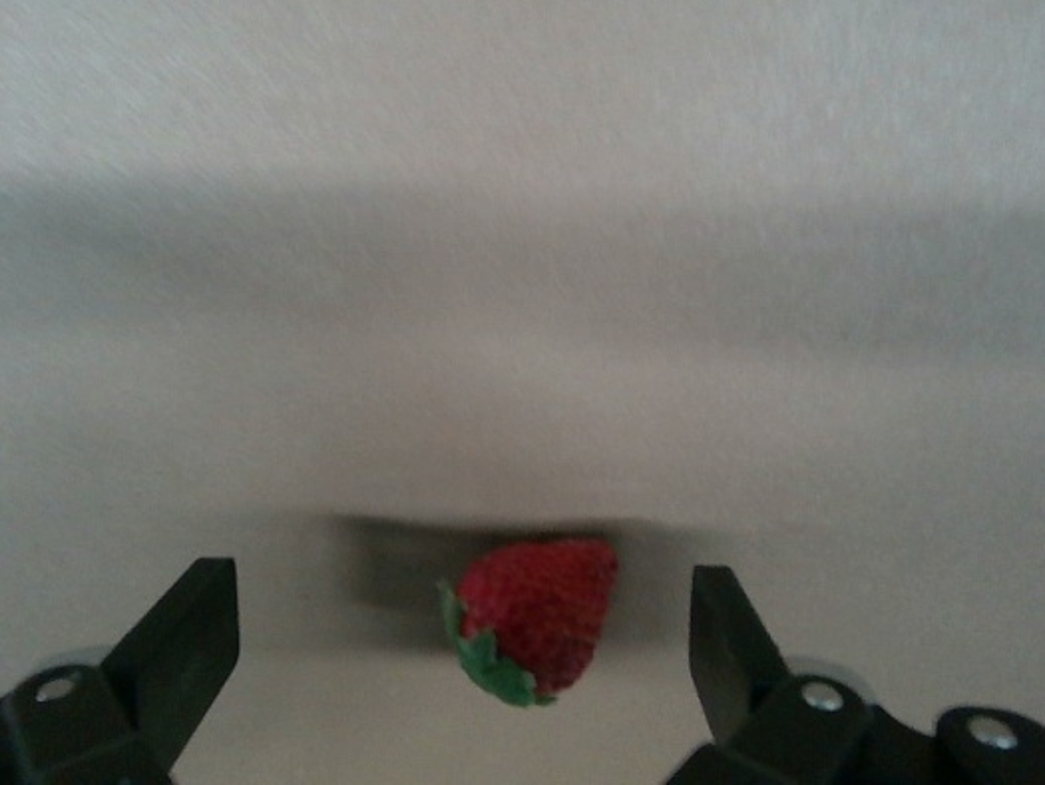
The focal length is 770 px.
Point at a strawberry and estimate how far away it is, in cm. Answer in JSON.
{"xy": [528, 606], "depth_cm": 14.9}
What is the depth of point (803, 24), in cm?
14.6
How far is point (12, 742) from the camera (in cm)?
9.4
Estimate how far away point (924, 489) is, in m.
0.162
